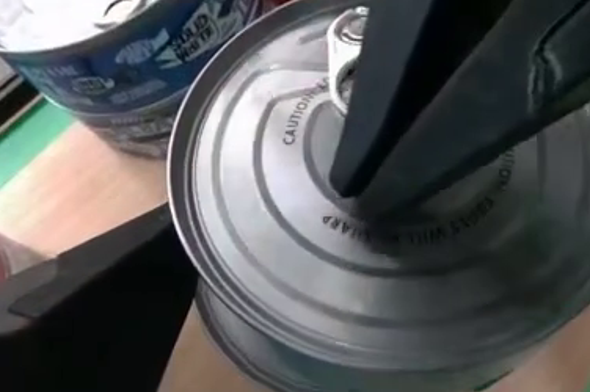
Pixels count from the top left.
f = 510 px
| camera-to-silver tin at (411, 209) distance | 0.08 m |
